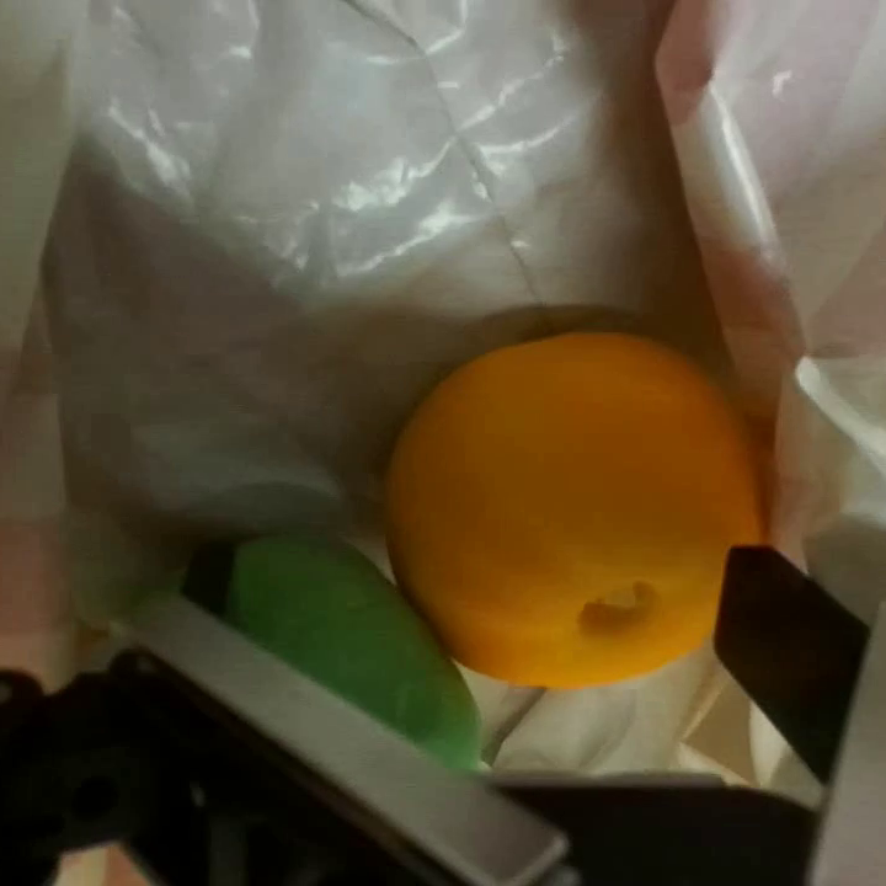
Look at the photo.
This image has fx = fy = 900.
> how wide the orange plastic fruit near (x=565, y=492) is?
7.2 cm.
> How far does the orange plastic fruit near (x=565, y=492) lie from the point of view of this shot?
16.5 cm.
